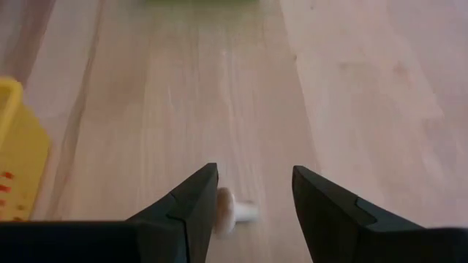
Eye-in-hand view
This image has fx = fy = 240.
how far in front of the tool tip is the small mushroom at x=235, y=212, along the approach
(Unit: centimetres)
2.5 centimetres.
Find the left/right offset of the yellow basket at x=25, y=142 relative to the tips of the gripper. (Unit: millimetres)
Left 133 millimetres.
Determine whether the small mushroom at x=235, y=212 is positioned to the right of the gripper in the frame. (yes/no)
No.
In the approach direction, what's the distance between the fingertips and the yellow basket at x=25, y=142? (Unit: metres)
0.030 metres.
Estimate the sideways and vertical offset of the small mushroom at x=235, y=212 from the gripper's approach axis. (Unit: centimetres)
Left 1.0 centimetres, down 4.2 centimetres.
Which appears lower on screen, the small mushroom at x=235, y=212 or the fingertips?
The small mushroom at x=235, y=212.
